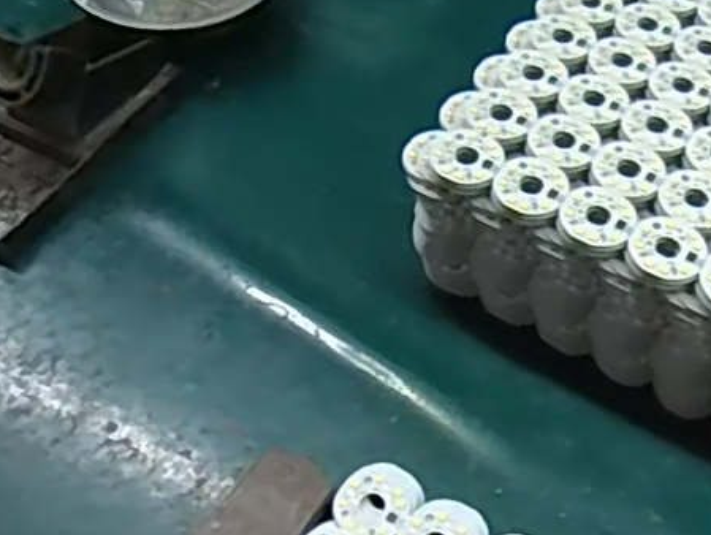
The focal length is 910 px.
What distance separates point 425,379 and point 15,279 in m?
0.20

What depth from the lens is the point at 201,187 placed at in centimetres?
49.5

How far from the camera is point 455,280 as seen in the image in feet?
1.41

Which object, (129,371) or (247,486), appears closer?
(247,486)

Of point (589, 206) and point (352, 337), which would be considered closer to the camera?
point (589, 206)

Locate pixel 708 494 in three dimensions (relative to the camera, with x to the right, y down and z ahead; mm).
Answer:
(154, 99, 376)

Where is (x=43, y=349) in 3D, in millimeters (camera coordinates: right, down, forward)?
(-142, 38, 433)

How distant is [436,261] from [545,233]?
70 millimetres

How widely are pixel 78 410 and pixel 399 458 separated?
14.3 centimetres

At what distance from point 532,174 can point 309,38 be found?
0.950 feet

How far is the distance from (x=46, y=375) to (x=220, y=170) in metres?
0.15

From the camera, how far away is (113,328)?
1.450ft

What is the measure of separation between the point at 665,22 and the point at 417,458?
0.784ft

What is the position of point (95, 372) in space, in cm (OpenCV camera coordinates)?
(-11.7, 4.9, 42.6)

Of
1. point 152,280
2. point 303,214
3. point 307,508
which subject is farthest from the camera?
point 303,214

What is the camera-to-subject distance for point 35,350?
17.02 inches

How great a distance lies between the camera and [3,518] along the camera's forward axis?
0.38m

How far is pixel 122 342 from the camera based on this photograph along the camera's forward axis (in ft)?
1.43

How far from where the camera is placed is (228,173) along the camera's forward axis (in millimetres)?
508

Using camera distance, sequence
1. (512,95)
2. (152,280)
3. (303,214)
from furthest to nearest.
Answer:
(303,214)
(152,280)
(512,95)

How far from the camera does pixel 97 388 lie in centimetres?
41.9

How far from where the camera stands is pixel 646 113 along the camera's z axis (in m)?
0.40
